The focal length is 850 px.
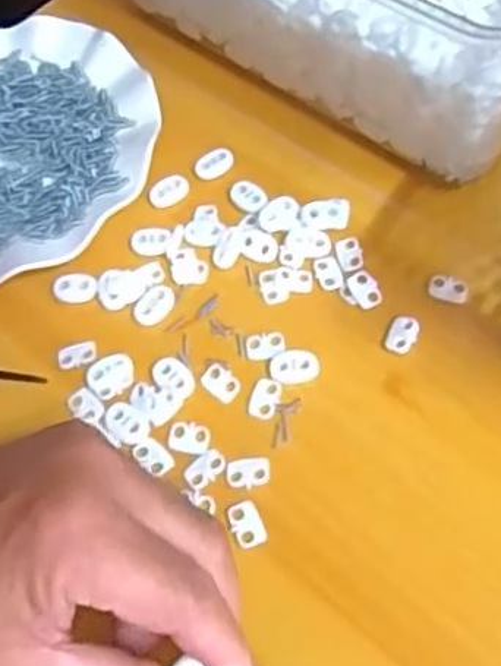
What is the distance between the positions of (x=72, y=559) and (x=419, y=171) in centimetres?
28.3

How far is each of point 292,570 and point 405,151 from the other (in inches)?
8.29

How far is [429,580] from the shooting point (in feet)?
1.203

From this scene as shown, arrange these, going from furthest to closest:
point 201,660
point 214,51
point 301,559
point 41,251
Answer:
point 214,51 → point 41,251 → point 301,559 → point 201,660

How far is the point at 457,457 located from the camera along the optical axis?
385 millimetres

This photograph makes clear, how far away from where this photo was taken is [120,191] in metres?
0.443

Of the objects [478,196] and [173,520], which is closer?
[173,520]

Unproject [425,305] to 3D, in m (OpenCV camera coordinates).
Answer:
(0.086, -0.014, 0.418)

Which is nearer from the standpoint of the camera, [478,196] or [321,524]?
[321,524]

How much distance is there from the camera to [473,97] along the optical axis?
0.355 meters

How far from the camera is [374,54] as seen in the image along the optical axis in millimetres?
377

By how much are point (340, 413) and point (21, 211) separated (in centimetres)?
20.1

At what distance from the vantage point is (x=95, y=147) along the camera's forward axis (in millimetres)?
464

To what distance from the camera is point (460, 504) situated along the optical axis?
1.237 feet

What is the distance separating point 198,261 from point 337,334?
8.2 cm

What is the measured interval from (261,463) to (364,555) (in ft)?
0.188

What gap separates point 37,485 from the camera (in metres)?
0.269

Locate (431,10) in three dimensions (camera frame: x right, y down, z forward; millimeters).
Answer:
(71, -126, 315)

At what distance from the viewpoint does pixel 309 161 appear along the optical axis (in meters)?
0.464

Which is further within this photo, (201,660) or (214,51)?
(214,51)

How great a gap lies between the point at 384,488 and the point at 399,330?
0.236 ft

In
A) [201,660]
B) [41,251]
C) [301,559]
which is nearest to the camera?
[201,660]

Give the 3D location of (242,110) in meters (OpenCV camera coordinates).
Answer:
(-0.005, -0.129, 0.481)
